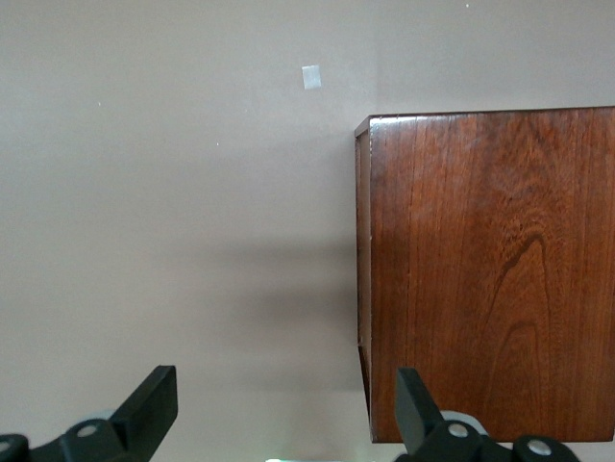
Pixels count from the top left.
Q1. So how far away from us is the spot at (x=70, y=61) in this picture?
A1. It's roughly 525 millimeters from the lens.

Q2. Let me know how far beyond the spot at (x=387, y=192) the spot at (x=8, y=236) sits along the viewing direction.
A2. Looks like 238 millimeters.

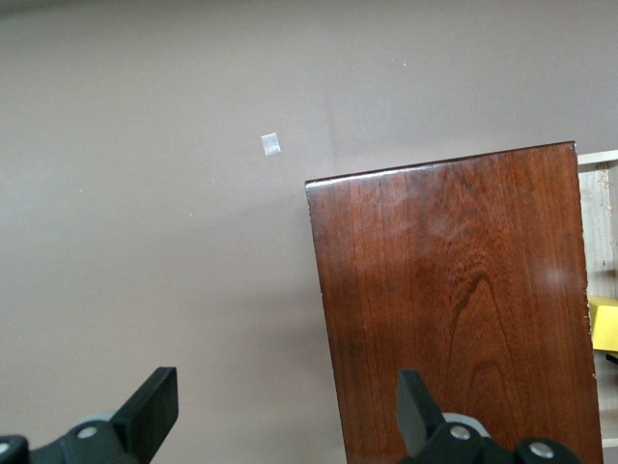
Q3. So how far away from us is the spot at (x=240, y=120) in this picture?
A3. It's roughly 560 millimeters from the lens.

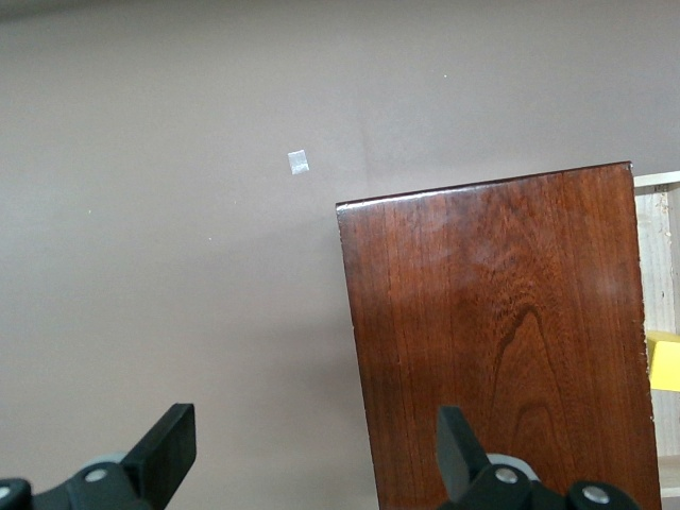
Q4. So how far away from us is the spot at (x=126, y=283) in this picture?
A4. It's roughly 593 millimeters from the lens.

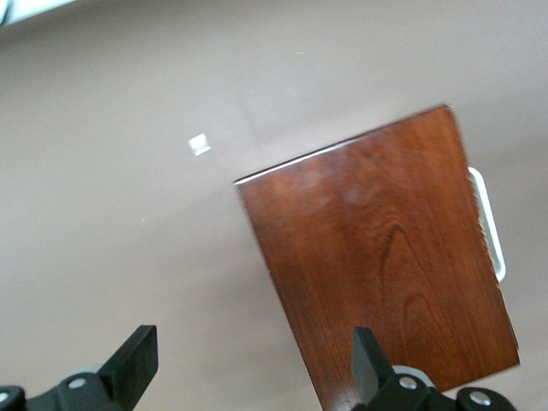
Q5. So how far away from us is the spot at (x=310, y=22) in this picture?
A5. It's roughly 543 millimeters from the lens.

